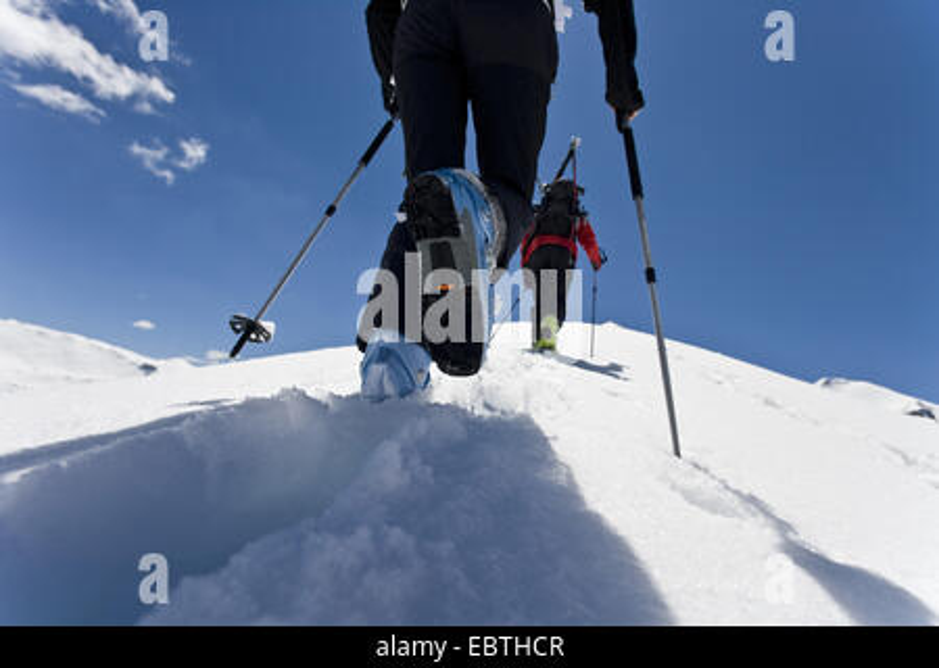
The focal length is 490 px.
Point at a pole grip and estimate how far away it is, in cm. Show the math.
Pixel: (633, 163)
Endpoints: (627, 126), (637, 199)
Apparent span = sqrt((637 - 627)^2 + (199 - 126)^2) = 74 px
True span: about 26.9 cm
Distance = focal length * true span / apparent span = 490 * 26.9 / 74 = 178.1 cm
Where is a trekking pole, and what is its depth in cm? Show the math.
Pixel: (652, 278)
Endpoints: (627, 124), (677, 454)
Apparent span = sqrt((677 - 627)^2 + (454 - 124)^2) = 334 px
True span: about 121.6 cm
Distance = focal length * true span / apparent span = 490 * 121.6 / 334 = 178.4 cm
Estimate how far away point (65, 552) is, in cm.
70.7
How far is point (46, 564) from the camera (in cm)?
69.4
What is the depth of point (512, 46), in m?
1.362
